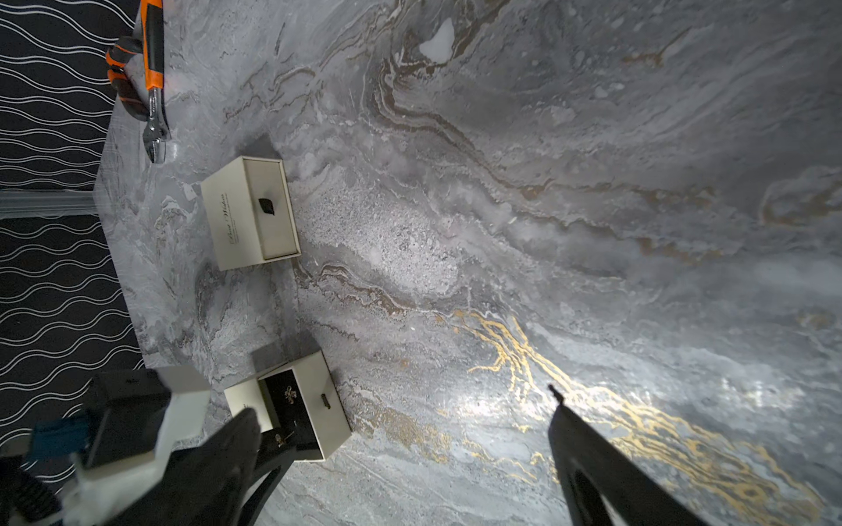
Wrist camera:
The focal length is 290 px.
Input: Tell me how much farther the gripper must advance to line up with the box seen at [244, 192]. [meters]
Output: 0.164 meters from the fingertips.
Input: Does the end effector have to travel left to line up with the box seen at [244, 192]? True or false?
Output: True.
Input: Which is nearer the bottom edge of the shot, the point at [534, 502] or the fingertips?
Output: The point at [534, 502] is closer to the bottom edge than the fingertips.
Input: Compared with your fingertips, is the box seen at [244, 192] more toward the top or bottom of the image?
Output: The box seen at [244, 192] is nearer the top of the image than the fingertips.
